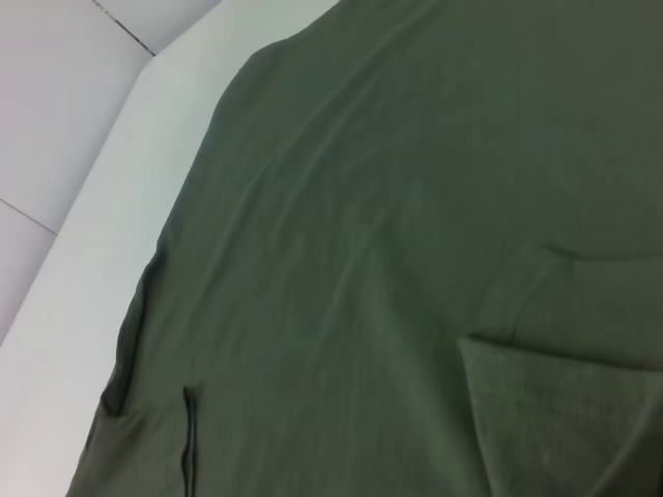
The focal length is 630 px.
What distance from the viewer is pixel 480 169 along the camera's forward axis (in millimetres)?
343

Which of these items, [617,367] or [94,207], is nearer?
[617,367]

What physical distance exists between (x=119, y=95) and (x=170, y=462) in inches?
31.20

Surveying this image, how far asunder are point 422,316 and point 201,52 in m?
0.69

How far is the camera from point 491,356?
0.874 feet

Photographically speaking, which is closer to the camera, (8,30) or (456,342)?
(456,342)

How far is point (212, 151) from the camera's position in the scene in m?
0.63

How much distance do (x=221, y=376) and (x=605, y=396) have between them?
242mm

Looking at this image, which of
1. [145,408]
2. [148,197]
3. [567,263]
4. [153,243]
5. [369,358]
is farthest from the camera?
[148,197]

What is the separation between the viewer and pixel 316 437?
12.21 inches

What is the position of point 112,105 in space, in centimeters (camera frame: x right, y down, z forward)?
(-35.9, -23.4, 101.1)

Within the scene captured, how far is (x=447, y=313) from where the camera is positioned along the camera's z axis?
29.8 cm

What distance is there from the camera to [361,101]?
0.48m

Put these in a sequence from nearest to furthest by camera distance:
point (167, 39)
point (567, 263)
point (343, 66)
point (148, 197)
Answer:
point (567, 263), point (343, 66), point (148, 197), point (167, 39)

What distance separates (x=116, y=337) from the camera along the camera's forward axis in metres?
0.55

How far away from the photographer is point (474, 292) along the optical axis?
11.56 inches

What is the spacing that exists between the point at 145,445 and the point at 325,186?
0.685ft

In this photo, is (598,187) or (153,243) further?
(153,243)

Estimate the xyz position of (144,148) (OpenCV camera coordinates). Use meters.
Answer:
(-0.248, -0.133, 0.812)

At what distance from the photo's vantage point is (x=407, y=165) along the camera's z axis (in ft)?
1.28

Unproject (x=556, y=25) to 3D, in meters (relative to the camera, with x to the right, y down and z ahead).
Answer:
(0.128, -0.133, 0.371)

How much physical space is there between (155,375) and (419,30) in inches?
12.72

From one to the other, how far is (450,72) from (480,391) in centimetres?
23.8
